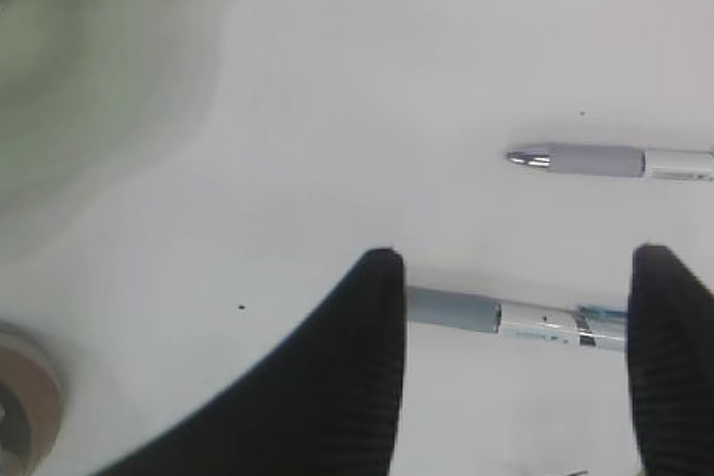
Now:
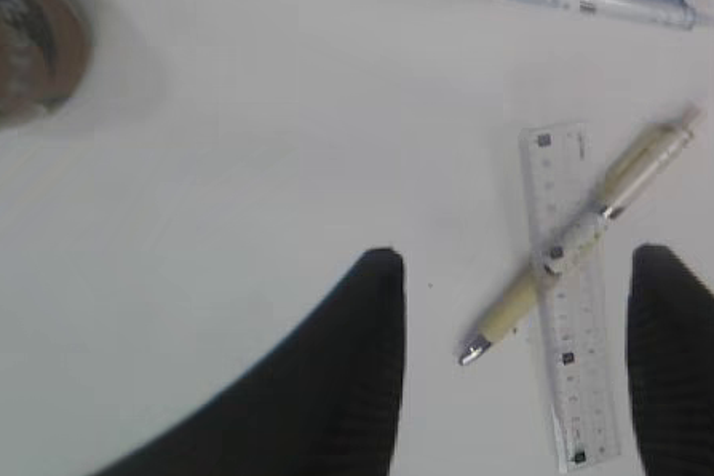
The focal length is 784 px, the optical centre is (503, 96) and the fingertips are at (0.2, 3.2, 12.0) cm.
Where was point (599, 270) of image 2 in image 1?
out of view
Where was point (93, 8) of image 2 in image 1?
[68, 361]
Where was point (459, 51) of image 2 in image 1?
[454, 390]
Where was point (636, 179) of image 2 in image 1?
out of view
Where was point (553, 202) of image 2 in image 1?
out of view
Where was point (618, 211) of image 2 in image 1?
out of view
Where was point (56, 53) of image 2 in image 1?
[30, 431]
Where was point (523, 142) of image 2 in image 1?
out of view
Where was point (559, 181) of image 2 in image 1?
out of view
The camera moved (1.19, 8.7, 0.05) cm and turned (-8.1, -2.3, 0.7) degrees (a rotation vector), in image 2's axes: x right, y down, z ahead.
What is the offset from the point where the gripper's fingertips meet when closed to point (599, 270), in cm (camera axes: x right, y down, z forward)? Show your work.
Match in image 1: out of view, so can't triangulate
Depth ≈ 33.9 cm
Right of the camera = (x − centre x) × depth ÷ focal length = (599 − 503) × 33.9 ÷ 784 = 4.2 cm
Down from the camera = (y − centre y) × depth ÷ focal length = (270 − 96) × 33.9 ÷ 784 = 7.5 cm
From the fingertips = (right, down, depth) − fingertips = (4.2, 7.5, 33.9) − (0.2, 3.2, 12.0) = (4.0, 4.3, 21.9) cm
Is that point where the fingertips would close? no
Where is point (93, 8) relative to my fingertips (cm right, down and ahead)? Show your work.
Match in image 1: (68, 361)
Lens distortion: small
Without the rotation = (68, 361) rotated by (8.1, 2.3, -0.7) degrees = (125, 243)
Disparity in y = 243 − 8 = 235 px
Pixels from centre = 243 − 96 = 147 px
Depth = (focal length × move down − pixels from centre × move ahead) ÷ disparity = (784 × 8.7 − 147 × 0.05) ÷ 235 = (6820.8 − 7.35) ÷ 235 = 6813.45 ÷ 235 = 29.0 cm
Right of the camera ≈ -15.0 cm
Down from the camera ≈ -3.2 cm
From the fingertips = (right, down, depth) − fingertips = (-15.0, -3.2, 29.0) − (0.2, 3.2, 12.0) = (-15.2, -6.4, 17.0) cm
Is that point where the fingertips would close? no
